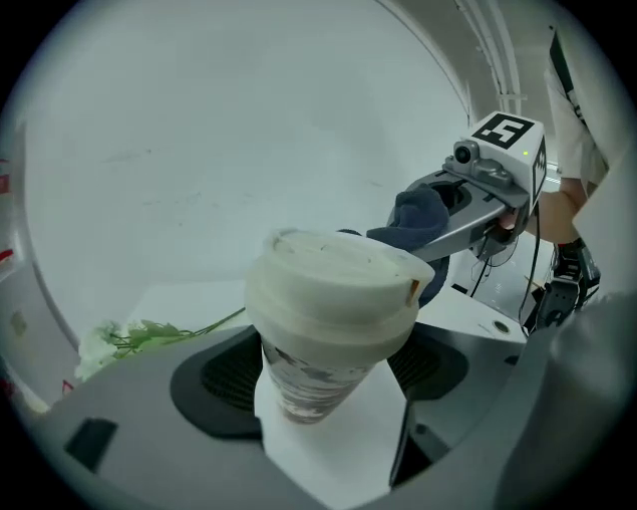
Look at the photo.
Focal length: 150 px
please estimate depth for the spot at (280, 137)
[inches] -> 12.5 inches
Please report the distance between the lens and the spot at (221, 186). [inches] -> 11.9 inches
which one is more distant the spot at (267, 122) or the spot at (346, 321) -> The spot at (267, 122)
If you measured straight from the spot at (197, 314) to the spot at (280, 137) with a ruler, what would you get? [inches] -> 17.9 inches
